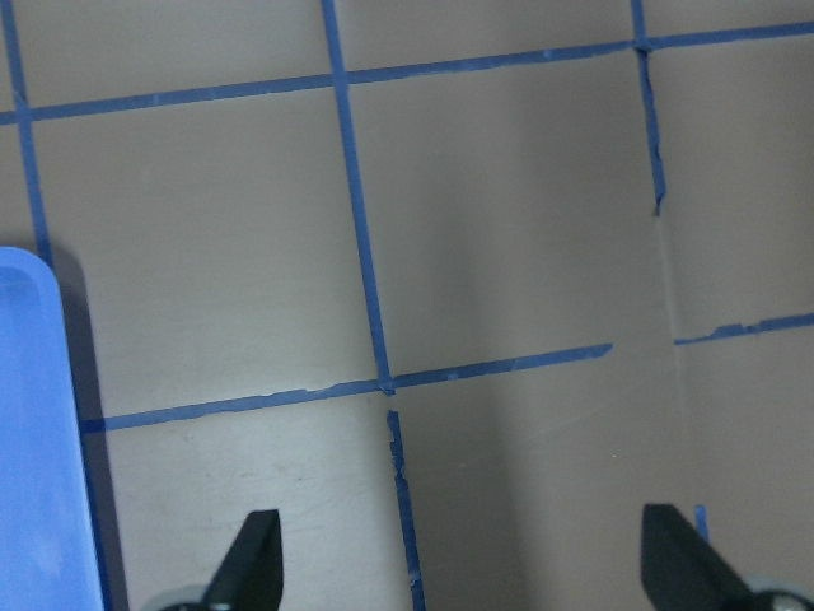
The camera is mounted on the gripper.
Prompt: Next target the blue tray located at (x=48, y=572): what gripper-frame move gets the fingertips there?
(A) left 0.29 m, up 0.18 m and forward 0.27 m
(B) left 0.29 m, down 0.18 m and forward 0.27 m
(C) right 0.29 m, down 0.18 m and forward 0.27 m
(D) right 0.29 m, up 0.18 m and forward 0.27 m
Response: B

